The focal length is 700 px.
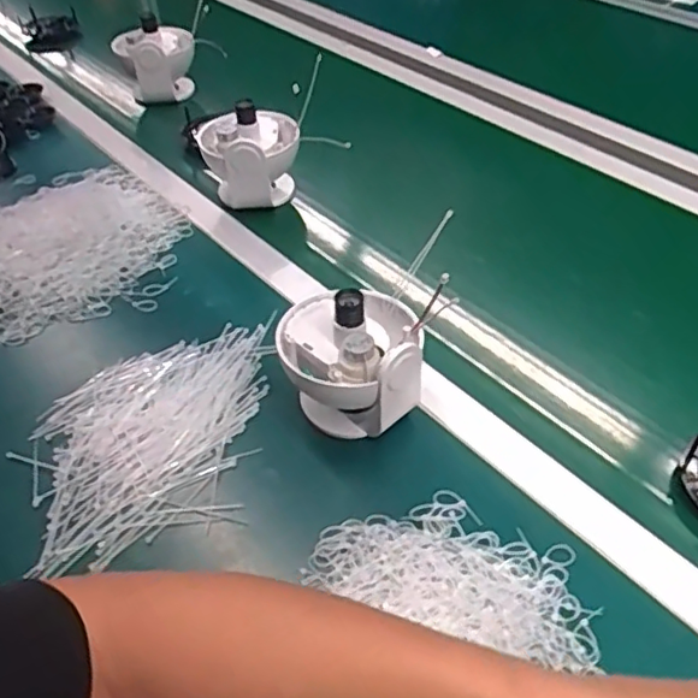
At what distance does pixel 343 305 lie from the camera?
1.766 feet

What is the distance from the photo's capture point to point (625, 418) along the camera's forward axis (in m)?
0.592

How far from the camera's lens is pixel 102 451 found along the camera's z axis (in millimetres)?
573

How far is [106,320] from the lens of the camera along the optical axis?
70.3 cm

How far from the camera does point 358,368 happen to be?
523 millimetres

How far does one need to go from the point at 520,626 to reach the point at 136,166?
767mm

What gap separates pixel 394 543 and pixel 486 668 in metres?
0.185

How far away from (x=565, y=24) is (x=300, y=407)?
1474 mm

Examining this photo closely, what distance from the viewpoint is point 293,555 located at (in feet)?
1.646

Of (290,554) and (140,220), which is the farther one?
(140,220)

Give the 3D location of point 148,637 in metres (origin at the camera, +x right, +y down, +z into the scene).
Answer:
(-0.090, 0.129, 0.311)

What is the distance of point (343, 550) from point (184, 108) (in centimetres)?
74.8

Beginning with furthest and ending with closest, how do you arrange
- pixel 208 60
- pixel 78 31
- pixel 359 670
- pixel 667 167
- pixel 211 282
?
pixel 78 31 > pixel 208 60 > pixel 667 167 > pixel 211 282 > pixel 359 670

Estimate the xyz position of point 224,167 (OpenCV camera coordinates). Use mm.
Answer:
(-143, -207, 803)

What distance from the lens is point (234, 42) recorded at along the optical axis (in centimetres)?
106.0

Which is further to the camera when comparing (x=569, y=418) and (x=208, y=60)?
(x=208, y=60)

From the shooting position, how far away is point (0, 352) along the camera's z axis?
26.58 inches

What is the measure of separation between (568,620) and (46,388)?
18.68 inches

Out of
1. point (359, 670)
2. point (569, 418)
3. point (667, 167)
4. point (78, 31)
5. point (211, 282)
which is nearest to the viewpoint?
point (359, 670)

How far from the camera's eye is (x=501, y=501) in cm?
54.1

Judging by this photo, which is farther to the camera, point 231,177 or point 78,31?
point 78,31

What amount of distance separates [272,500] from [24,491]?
0.193m

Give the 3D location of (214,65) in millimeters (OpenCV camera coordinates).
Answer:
(-205, -432, 1073)
